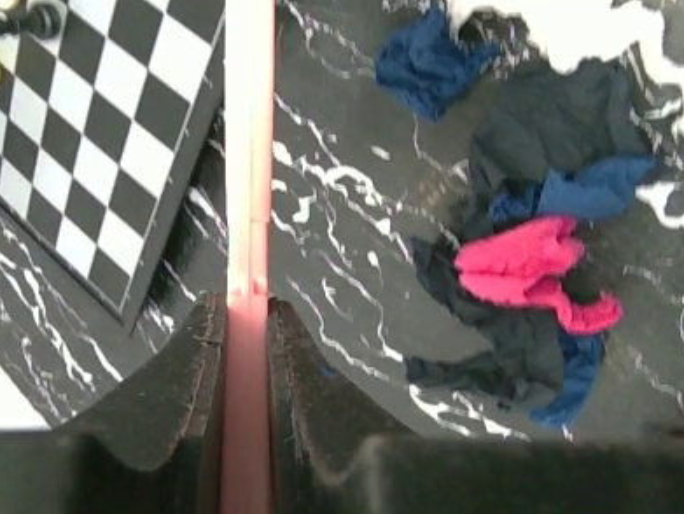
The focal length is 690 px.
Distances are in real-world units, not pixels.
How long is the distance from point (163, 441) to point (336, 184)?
30.2 cm

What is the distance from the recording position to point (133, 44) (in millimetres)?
374

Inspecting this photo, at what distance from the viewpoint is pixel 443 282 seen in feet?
1.063

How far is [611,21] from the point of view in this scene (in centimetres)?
27.5

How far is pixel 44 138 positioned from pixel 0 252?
0.564ft

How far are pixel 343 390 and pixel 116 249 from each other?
1.272ft

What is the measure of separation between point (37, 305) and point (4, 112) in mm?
181

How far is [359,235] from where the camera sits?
0.373 metres

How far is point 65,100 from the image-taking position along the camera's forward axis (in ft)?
1.380

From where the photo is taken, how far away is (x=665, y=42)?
270 millimetres

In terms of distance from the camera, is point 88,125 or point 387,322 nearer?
point 387,322

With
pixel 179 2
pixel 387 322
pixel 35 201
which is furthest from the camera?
pixel 35 201

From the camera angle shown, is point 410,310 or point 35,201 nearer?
point 410,310

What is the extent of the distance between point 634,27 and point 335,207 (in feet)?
0.543

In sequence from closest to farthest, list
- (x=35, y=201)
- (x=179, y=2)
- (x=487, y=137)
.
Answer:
(x=487, y=137), (x=179, y=2), (x=35, y=201)

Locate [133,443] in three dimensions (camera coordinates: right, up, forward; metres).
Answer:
(-0.022, -0.019, 0.070)

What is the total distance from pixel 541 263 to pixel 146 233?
9.77 inches

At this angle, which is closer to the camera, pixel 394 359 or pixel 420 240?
pixel 420 240

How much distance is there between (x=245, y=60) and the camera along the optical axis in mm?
129

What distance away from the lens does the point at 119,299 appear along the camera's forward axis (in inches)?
18.40

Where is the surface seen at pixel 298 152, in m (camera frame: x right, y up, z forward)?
(-0.024, 0.057, 0.372)

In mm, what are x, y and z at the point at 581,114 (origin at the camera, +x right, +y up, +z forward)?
(96, 58, 287)

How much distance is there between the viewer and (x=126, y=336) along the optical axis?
1.573ft
